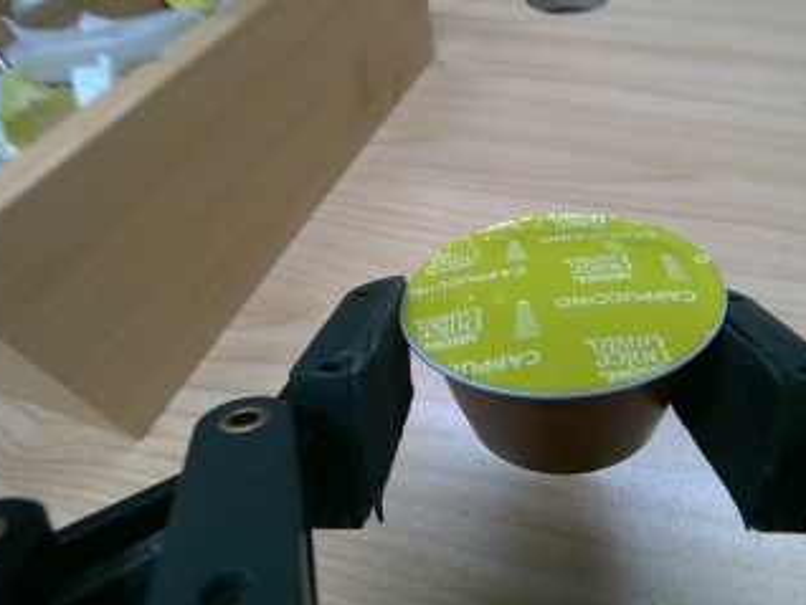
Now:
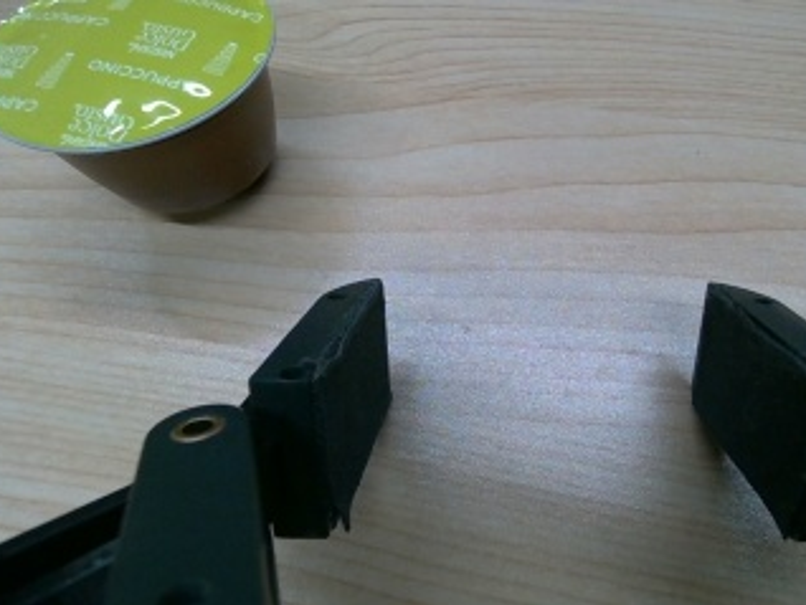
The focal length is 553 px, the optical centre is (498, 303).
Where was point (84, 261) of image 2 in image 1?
[430, 555]
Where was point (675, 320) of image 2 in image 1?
out of view
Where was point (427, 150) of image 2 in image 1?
hidden
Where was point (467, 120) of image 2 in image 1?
hidden
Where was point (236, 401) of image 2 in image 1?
on the gripper
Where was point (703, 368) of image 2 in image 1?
on the gripper
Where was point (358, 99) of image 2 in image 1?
hidden
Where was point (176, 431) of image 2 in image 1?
on the gripper
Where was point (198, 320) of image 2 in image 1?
out of view
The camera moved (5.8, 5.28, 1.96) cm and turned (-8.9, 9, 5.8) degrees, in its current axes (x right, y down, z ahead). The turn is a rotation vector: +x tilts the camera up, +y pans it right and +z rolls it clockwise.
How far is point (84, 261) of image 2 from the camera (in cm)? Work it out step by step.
Same point in image 1: (430, 555)
Lens distortion: small
Corrected for the turn = (430, 555) rotated by (8.9, -9, -5.8) degrees = (367, 472)
Shift in x = 367 - 84 = 283 px
Pixels from centre = 367 - 498 = -131 px
Depth = (focal length * move right - pixels from centre * move ahead) / shift = (553 * 5.8 - (-131) * 1.96) / 283 = (3207.4 - (-256.76)) / 283 = 3464.16 / 283 = 12.2 cm
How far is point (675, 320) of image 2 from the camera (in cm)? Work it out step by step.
Same point in image 1: out of view, so can't triangulate
Estimated depth: about 11.5 cm
